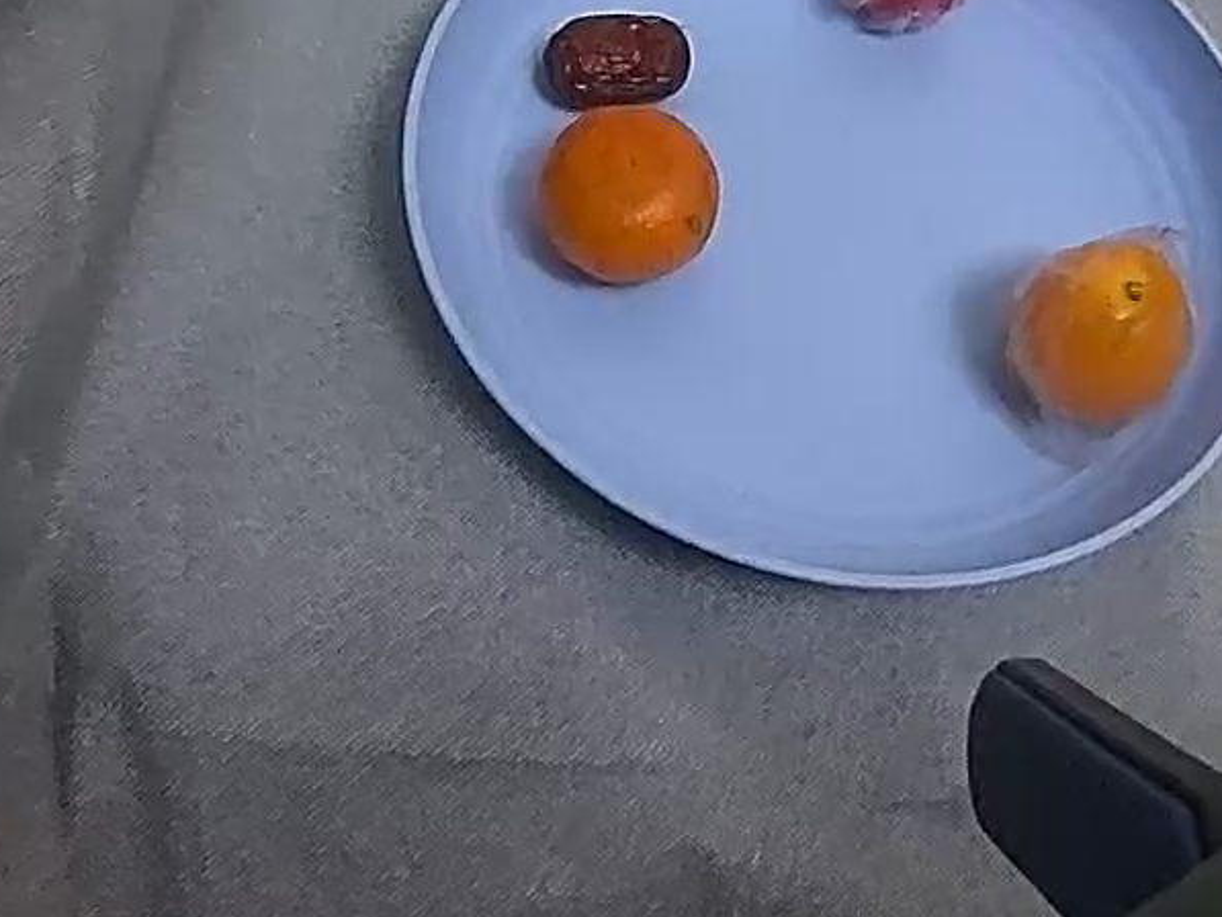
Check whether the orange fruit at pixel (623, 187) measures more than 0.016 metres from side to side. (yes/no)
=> yes
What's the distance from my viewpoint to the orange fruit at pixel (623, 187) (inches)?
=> 12.4 inches
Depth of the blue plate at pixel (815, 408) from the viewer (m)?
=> 0.315 metres
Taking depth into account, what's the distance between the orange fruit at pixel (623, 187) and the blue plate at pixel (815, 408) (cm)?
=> 6.2 centimetres
